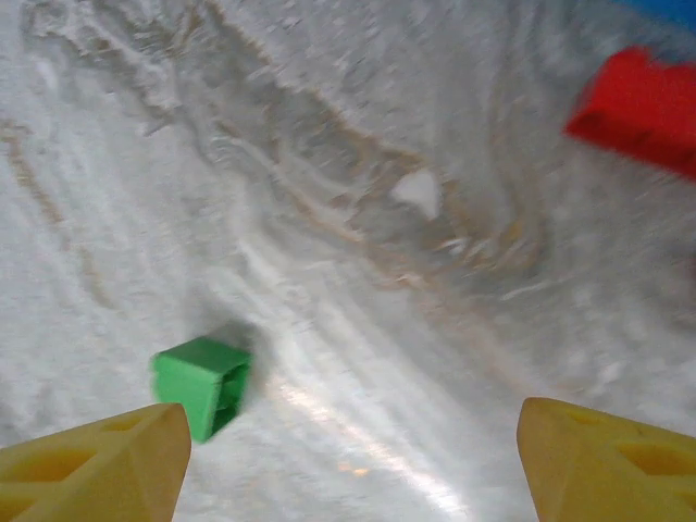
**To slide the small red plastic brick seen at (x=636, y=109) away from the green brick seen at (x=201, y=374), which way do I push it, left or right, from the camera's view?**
right

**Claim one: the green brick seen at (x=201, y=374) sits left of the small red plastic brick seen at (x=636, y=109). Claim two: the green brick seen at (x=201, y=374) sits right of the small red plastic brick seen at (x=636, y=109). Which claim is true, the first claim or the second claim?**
the first claim

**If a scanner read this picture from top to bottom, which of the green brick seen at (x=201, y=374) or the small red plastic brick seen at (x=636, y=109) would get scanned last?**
the green brick

